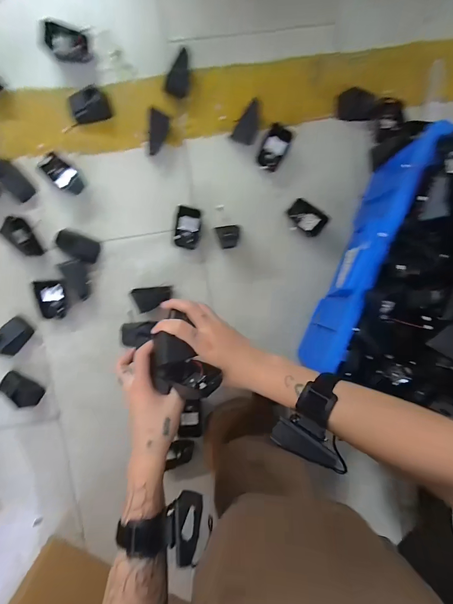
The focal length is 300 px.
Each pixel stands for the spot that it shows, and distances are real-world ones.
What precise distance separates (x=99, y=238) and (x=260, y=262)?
0.281m

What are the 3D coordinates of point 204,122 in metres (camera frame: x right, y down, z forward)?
(-0.039, -0.313, 0.523)

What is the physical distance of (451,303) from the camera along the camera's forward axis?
0.374 metres

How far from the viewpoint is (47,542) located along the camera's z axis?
0.528 metres

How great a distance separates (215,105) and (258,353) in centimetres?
43.8

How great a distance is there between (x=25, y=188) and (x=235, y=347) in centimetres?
45.0

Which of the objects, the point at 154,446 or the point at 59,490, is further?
the point at 59,490

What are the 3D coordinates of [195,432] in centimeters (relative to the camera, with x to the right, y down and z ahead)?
(-5.3, 22.3, 51.0)

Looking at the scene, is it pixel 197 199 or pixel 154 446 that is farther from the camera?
pixel 197 199

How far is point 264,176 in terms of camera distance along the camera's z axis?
511mm

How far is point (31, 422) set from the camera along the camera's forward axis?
0.518 meters

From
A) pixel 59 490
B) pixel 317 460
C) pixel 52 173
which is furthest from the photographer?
pixel 59 490

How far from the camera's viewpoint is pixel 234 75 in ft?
1.713

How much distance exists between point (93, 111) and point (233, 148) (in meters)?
0.235

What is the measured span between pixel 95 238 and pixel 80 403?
0.299m

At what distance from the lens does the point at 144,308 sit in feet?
1.627

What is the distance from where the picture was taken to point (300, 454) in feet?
1.067

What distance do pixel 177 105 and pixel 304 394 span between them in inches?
19.76

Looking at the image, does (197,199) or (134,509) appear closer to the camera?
(134,509)

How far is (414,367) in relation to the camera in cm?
42.8

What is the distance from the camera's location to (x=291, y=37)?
0.577m

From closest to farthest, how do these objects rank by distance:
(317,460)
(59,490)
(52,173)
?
(317,460) < (52,173) < (59,490)

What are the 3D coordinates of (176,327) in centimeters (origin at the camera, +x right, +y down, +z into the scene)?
(-5.9, 3.0, 35.5)
